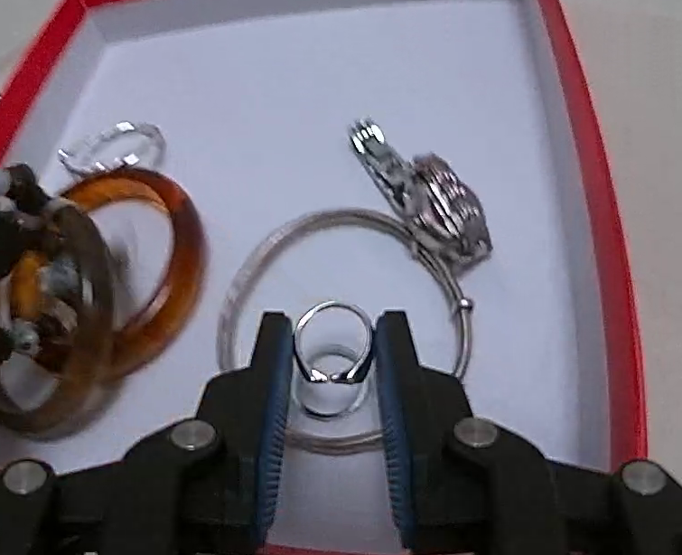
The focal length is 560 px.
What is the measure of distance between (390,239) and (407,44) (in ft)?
0.278

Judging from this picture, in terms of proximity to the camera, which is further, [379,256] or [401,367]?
[379,256]

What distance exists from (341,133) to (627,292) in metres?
0.112

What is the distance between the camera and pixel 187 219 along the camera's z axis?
16.8 cm

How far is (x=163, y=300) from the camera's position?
159mm

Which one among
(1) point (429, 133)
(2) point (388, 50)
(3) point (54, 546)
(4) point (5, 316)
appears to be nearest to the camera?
(3) point (54, 546)

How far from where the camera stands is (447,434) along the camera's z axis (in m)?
0.085

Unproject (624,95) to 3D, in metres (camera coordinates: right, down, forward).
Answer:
(0.101, -0.061, 0.171)

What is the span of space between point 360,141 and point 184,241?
0.065 m

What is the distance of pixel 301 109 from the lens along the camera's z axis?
191 millimetres

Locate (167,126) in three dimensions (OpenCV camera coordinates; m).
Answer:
(-0.067, -0.056, 0.201)

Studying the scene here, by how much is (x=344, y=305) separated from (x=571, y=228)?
67 millimetres

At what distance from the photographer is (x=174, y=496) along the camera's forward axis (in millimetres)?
71

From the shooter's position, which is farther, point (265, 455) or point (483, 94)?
point (483, 94)

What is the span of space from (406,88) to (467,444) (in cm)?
14.1

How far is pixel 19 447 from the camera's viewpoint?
0.494ft

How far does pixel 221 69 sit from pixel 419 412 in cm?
17.1

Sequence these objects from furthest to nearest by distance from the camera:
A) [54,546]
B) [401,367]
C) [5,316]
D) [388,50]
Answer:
[388,50]
[5,316]
[401,367]
[54,546]

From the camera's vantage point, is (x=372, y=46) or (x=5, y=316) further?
(x=372, y=46)

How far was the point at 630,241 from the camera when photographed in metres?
0.147

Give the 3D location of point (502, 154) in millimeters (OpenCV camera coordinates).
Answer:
(51, -38, 167)

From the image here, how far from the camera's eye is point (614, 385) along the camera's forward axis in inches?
4.18

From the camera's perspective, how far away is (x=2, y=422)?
0.472 ft
